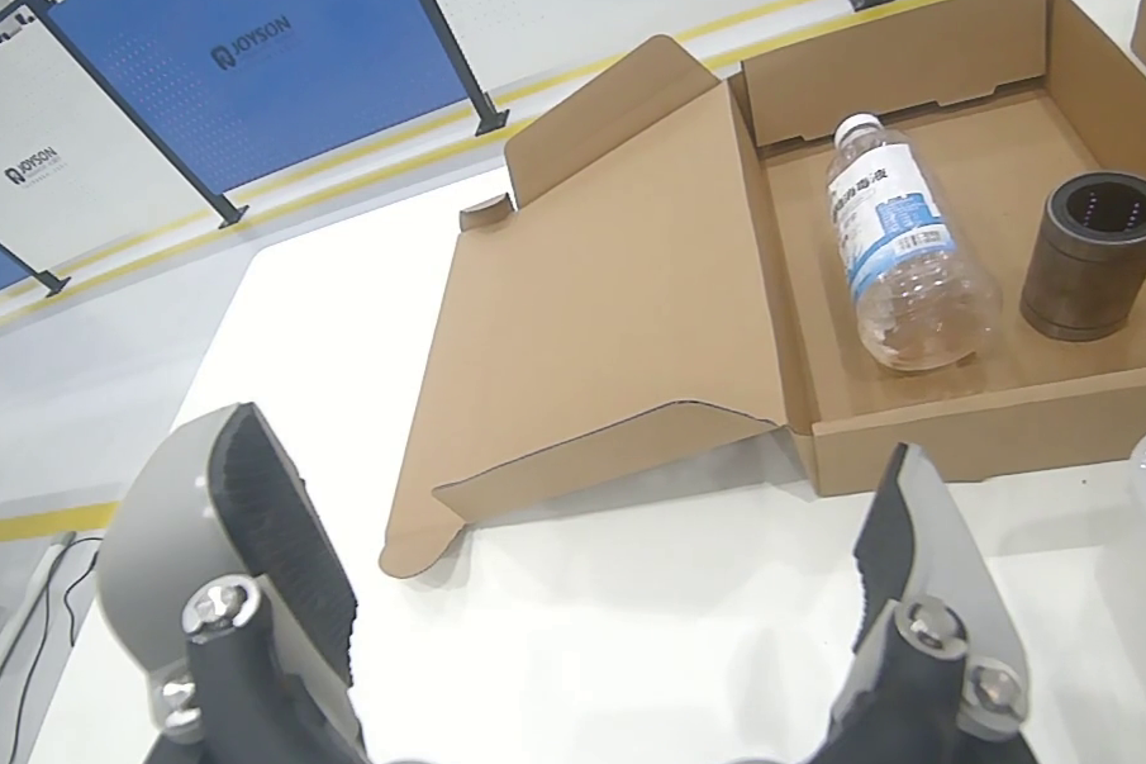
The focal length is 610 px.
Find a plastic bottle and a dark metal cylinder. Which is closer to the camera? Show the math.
Plastic bottle: at (897, 252), depth ≈ 30.1 cm
Dark metal cylinder: at (1092, 257), depth ≈ 26.5 cm
Compare the depths: 26.5 < 30.1
Closer: dark metal cylinder
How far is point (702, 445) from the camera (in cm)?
28.6
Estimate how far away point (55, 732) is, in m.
0.42
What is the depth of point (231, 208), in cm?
303.3
